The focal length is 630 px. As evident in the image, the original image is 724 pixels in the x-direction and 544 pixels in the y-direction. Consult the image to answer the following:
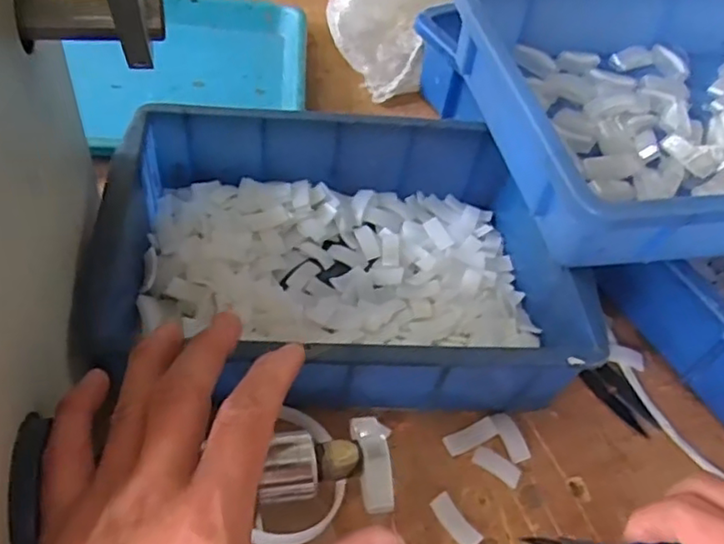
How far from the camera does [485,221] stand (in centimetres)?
50.7

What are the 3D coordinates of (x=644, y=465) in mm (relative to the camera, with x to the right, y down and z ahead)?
(179, 123, 417)

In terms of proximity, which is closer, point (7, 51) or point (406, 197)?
point (7, 51)

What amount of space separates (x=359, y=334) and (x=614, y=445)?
0.179 m

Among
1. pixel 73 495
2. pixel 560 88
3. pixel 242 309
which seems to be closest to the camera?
pixel 73 495

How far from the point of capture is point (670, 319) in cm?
44.1

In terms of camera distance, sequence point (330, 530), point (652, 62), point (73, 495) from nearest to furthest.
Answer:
point (73, 495) → point (330, 530) → point (652, 62)

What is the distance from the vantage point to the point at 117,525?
0.675 feet

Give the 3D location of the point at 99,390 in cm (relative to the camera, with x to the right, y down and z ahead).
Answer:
(-10.7, 4.9, 25.2)

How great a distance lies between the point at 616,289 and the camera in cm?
47.7

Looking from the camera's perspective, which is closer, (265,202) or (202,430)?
(202,430)

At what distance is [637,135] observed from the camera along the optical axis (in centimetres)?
46.7

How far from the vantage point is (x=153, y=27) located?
0.905 feet

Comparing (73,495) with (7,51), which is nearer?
(73,495)

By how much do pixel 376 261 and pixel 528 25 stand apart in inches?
8.85

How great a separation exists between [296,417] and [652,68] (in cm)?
41.7

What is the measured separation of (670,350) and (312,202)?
27.3 centimetres

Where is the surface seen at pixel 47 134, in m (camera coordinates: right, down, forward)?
(-0.155, -0.068, 0.301)

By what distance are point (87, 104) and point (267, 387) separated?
0.418 metres

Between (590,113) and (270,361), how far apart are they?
34.0cm

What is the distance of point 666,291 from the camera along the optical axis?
0.435 meters

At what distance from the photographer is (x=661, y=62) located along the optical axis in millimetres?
549

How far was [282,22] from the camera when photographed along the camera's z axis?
2.142ft
